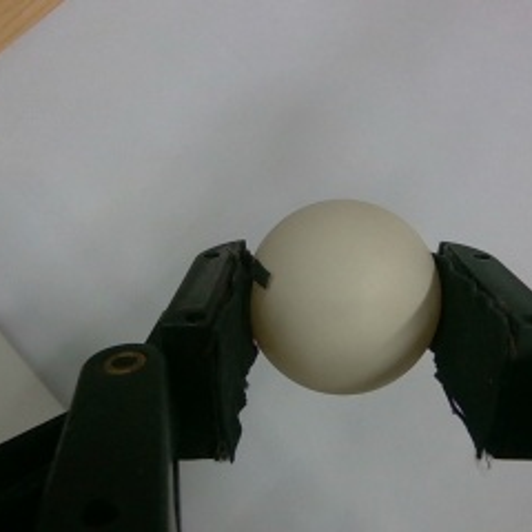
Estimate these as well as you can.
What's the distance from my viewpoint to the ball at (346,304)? 9.1 centimetres.
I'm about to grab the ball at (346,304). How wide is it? 3.8 centimetres.
